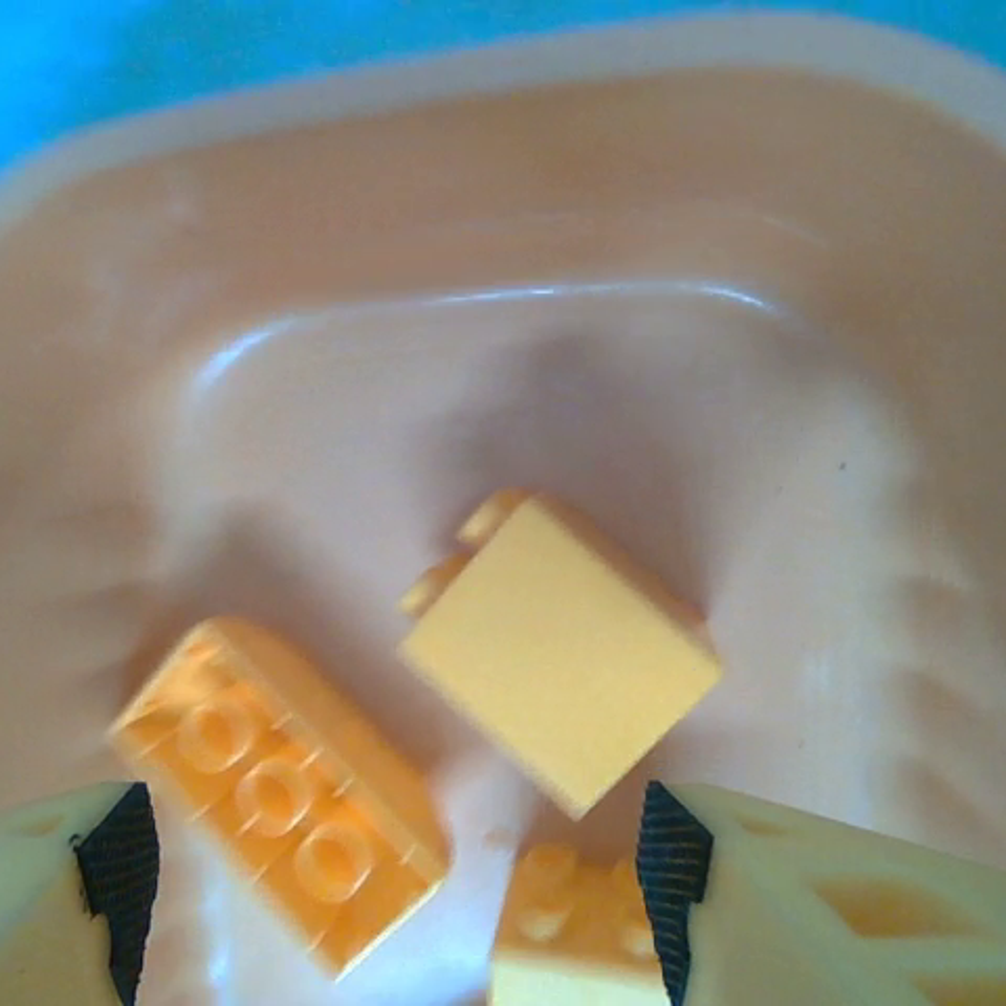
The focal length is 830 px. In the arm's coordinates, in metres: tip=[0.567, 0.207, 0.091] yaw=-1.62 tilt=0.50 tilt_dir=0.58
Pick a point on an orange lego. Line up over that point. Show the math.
Orange lego: at (573, 933)
Where the gripper would land: (471, 726)
Error right in the image: about 0.016 m
Error up in the image: about -0.034 m
Image right, in the arm's axes = (cos(yaw), sin(yaw)) = (cos(-1.62), sin(-1.62)) = (-0.049, -0.999)
Image up, in the arm's axes = (-sin(yaw), cos(yaw)) = (0.999, -0.049)
Move = error right * image right + error up * image up = 0.016 * (-0.049, -0.999) + (-0.034) * (0.999, -0.049) = (-0.035, -0.014) m
New position = tip + move = (0.567, 0.207) + (-0.035, -0.014) = (0.532, 0.193) m
Distance to move = sqrt((-0.035)^2 + (-0.014)^2) = 0.038 m
Lined up before the move (within 0.02 m)? 0.038 >= 0.02, so no
